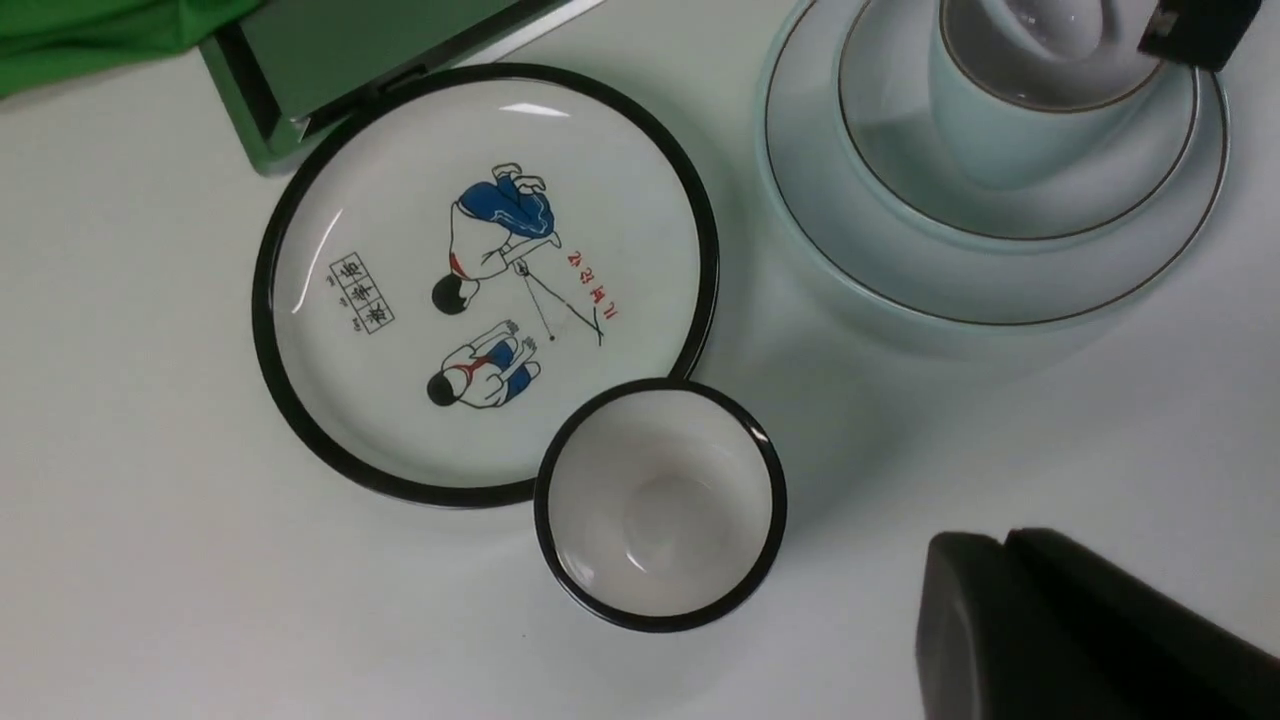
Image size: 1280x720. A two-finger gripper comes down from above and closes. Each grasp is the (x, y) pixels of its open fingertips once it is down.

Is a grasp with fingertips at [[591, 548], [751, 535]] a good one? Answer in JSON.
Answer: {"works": false, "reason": "too_narrow"}

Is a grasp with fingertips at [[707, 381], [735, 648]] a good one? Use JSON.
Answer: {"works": true}

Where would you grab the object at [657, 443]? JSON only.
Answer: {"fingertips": [[539, 565], [804, 518]]}

